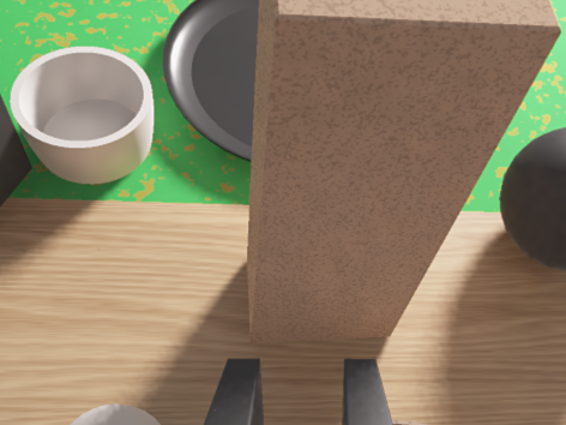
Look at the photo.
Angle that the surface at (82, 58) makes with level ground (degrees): 87°
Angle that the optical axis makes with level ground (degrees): 57°
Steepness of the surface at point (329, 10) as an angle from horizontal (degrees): 1°
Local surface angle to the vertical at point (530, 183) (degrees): 28°
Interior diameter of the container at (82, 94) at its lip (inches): 2 in
